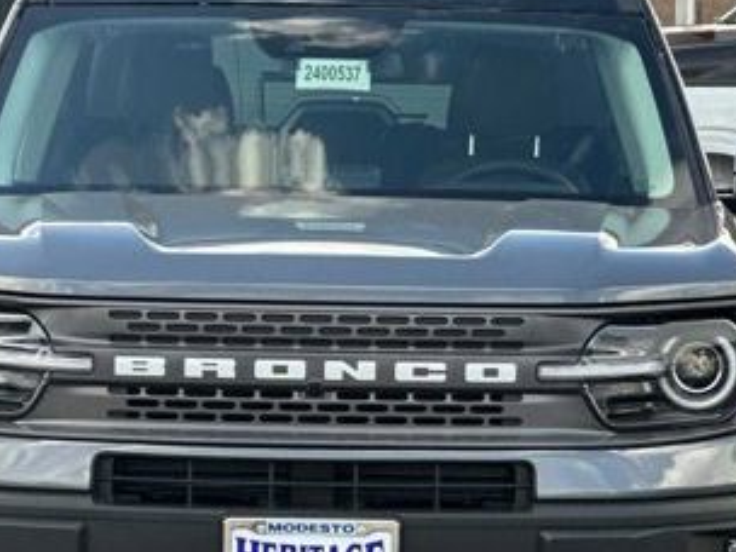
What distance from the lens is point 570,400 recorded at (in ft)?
18.3

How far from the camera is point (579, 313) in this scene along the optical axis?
5611mm

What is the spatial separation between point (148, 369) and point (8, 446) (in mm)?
301

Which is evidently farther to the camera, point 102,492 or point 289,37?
point 289,37

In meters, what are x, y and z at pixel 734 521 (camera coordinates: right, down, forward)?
(0.69, 0.46, 5.58)

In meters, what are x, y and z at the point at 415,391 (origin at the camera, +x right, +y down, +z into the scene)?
(0.09, 0.21, 5.52)

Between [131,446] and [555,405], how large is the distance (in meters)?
0.79

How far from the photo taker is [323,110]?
6913 millimetres

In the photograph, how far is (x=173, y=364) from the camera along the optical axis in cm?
551

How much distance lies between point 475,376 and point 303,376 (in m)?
0.32

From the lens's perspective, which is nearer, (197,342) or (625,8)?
(197,342)

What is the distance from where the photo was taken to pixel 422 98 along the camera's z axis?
6948 mm

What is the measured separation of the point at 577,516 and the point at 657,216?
1.13 m

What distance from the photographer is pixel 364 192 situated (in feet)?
21.9

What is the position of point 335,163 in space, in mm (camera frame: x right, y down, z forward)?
(-75, -256, 6797)

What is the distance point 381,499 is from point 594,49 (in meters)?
1.93

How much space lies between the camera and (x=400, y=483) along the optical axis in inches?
216

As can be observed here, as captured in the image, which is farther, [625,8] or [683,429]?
[625,8]

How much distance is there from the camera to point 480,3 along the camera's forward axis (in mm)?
7158

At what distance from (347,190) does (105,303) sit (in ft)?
4.04

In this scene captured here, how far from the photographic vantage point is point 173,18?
706 cm
